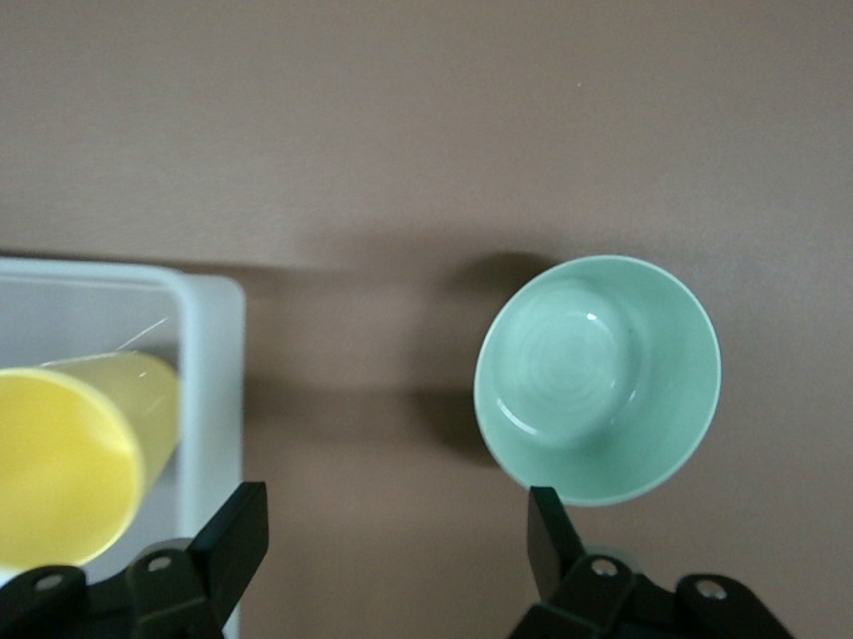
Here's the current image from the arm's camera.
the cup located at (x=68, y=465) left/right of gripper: Left.
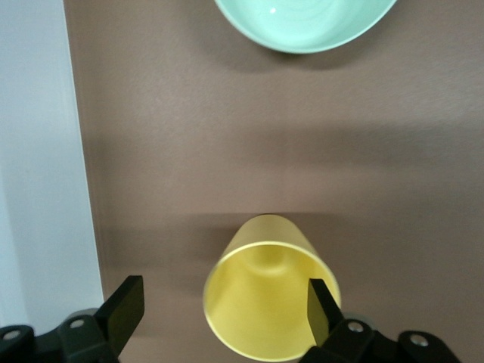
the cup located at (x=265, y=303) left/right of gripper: Right.
